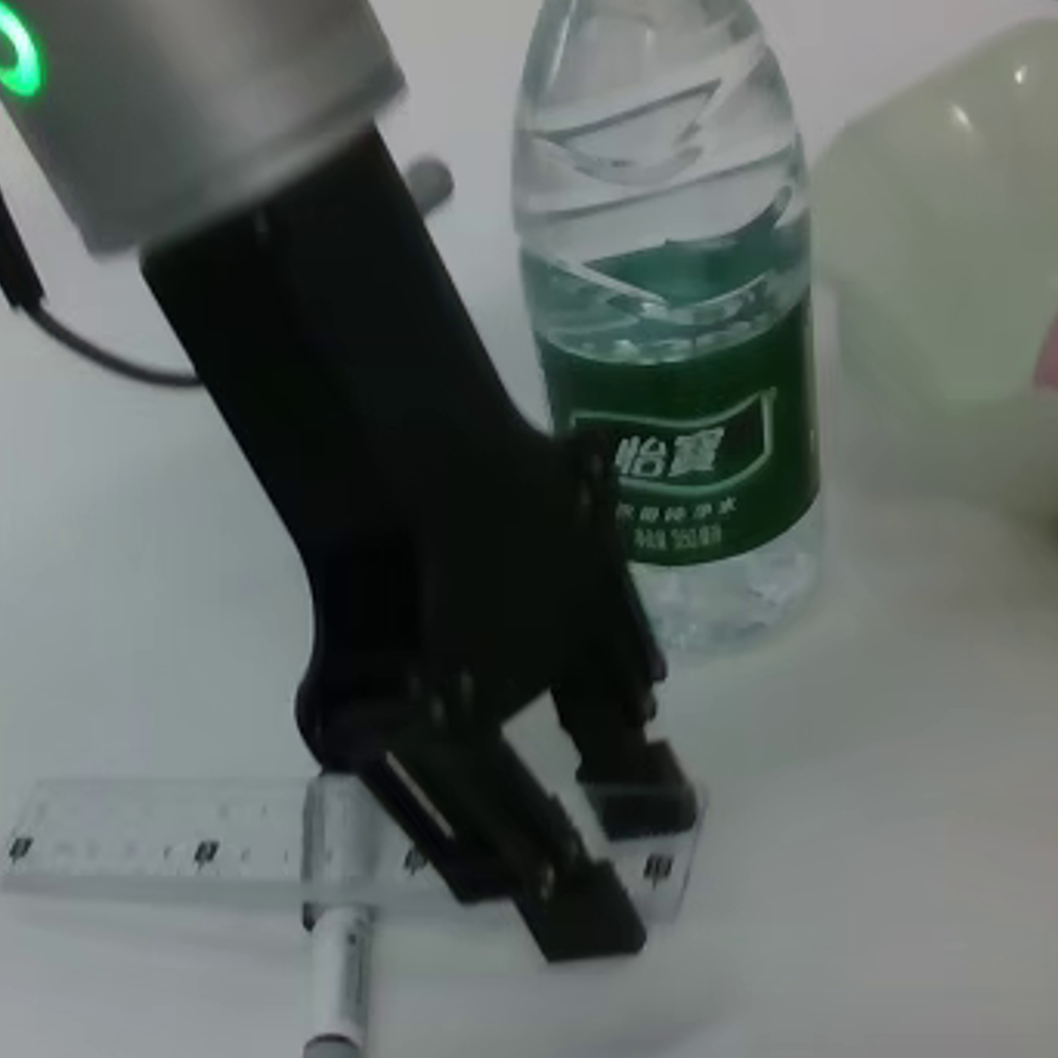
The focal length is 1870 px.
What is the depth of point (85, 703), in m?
0.467
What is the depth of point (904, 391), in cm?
42.0
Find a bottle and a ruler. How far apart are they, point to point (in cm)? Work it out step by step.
Bottle: at (663, 184), depth ~ 35.9 cm
Ruler: at (215, 846), depth ~ 41.9 cm
Gap in the image plane ~ 16.0 cm
Depth gap = 41.9 - 35.9 = 6.0 cm
Total distance = sqrt(gap in the image plane**2 + depth gap**2) = sqrt(16.0**2 + 6.0**2) = 17.1 cm
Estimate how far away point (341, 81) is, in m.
0.262
